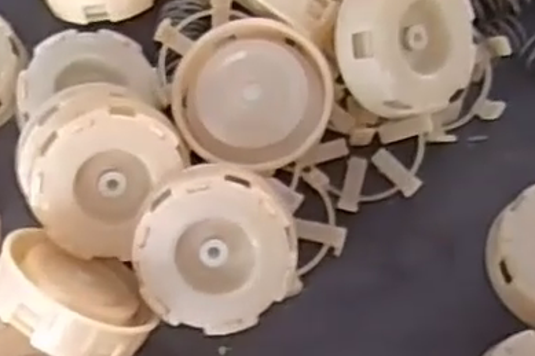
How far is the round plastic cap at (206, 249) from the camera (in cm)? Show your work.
Edge pixels: (215, 164), (215, 335)
True size ~ 7.0 cm
Size in the image = 335 - 164 = 171 px
Focal length ~ 850 px
Depth = focal length * true size / size in the image = 850 * 7.0 / 171 = 34.8 cm
